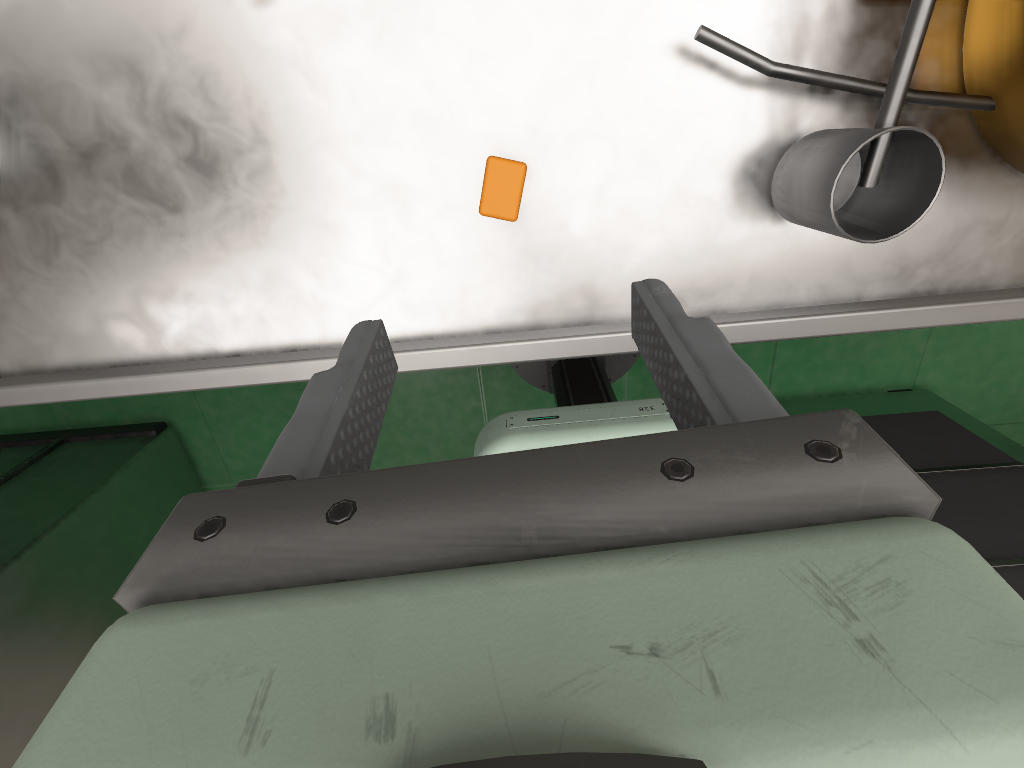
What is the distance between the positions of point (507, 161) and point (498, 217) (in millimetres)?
65

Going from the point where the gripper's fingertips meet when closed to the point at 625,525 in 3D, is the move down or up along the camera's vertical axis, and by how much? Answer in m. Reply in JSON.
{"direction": "down", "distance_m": 0.038}

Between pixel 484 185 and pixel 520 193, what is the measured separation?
1.77 inches

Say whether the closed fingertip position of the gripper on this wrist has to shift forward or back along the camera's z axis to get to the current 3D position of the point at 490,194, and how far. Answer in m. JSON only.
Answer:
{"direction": "forward", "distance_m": 0.432}

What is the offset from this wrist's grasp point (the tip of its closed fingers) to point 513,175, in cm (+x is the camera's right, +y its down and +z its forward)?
(0.3, -23.2, 42.3)

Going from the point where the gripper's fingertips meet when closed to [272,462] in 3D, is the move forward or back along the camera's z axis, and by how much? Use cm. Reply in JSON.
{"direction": "back", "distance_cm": 5.8}

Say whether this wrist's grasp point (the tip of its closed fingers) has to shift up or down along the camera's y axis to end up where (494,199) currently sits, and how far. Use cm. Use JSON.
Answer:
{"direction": "up", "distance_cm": 20.8}

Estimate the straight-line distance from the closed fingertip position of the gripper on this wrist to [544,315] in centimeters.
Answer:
52.8

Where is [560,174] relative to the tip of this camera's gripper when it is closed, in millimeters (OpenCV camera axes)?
(61, -241, 439)

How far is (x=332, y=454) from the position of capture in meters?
0.108

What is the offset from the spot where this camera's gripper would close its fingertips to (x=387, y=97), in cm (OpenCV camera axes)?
(-14.4, -31.4, 40.2)

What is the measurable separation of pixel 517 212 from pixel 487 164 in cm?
6.6

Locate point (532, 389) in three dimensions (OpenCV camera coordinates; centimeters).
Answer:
(7.1, 1.9, 169.1)

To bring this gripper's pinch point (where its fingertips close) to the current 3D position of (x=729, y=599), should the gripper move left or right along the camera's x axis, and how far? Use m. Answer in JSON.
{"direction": "right", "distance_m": 0.025}

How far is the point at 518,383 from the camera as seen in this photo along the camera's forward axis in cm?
168.0

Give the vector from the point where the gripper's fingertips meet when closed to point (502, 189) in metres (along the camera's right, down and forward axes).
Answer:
(-0.011, -0.218, 0.430)

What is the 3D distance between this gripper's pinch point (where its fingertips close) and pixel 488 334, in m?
0.537

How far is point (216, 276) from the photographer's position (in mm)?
658

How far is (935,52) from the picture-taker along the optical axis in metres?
0.546

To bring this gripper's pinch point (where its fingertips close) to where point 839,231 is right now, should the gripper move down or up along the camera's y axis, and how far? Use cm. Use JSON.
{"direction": "up", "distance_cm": 14.1}
